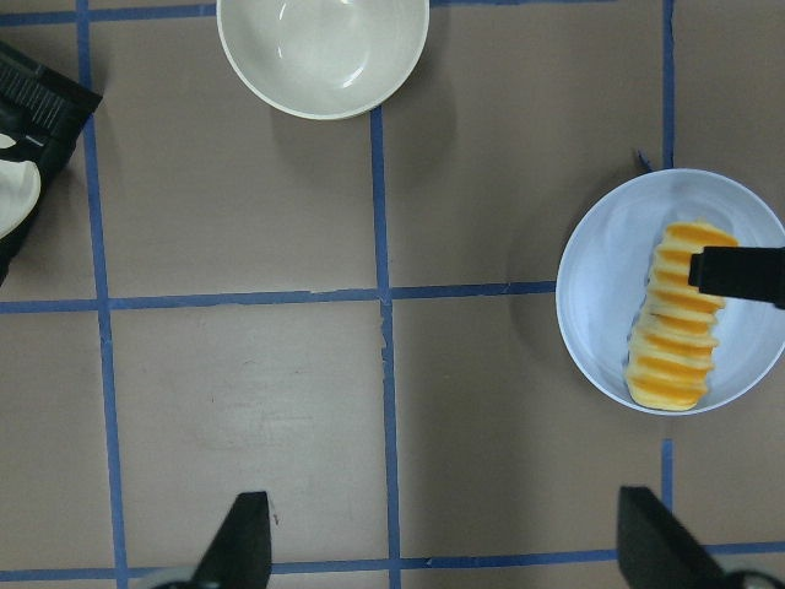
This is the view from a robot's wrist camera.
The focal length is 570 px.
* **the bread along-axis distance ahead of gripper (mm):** 286
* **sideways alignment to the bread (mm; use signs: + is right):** +201
